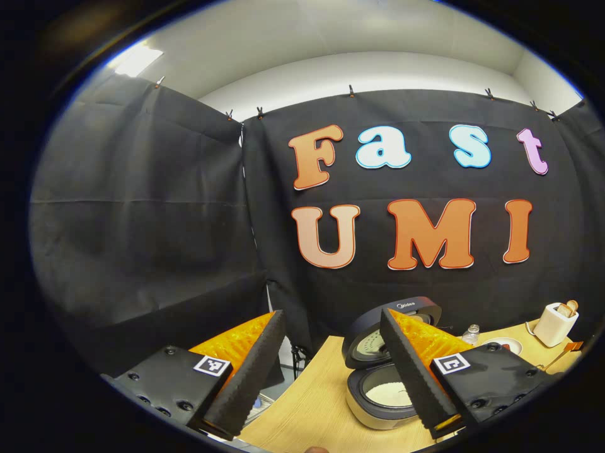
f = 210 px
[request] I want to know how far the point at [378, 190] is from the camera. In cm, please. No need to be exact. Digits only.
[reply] 72
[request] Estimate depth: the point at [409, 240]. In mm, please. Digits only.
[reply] 667
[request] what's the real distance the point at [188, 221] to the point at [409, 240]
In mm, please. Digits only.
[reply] 818
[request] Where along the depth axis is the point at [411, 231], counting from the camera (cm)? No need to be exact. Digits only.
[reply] 66
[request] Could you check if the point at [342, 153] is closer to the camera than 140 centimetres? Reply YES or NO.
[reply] YES
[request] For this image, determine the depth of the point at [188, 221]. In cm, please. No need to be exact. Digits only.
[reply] 65
